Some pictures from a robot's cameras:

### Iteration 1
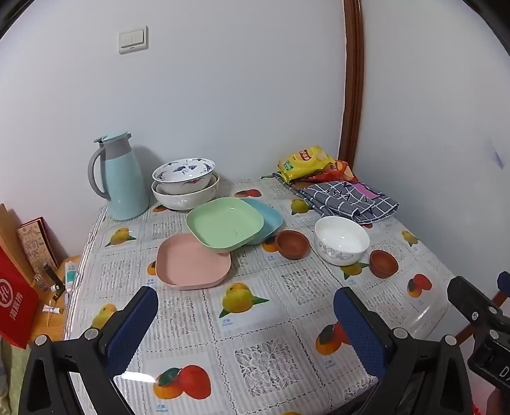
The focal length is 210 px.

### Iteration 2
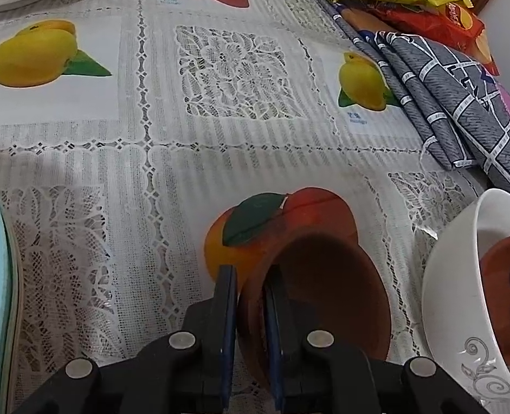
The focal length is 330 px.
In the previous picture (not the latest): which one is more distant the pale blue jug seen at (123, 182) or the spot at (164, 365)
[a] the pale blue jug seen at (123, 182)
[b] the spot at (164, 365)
a
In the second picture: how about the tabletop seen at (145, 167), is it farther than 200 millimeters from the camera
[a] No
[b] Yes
a
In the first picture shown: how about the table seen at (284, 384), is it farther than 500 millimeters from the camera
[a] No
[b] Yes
a
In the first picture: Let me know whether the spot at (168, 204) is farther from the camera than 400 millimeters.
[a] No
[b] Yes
b
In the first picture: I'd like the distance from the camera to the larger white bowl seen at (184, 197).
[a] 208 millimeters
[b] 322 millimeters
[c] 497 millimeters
c
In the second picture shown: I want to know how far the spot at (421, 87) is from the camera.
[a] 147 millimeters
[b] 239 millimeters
b
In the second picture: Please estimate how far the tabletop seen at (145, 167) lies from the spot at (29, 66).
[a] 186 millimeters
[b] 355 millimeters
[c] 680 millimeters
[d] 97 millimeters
d
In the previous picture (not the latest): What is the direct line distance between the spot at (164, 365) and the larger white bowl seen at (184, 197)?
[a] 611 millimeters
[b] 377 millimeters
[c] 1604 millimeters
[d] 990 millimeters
b
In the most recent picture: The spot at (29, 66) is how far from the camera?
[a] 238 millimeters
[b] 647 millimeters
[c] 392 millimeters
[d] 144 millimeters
d
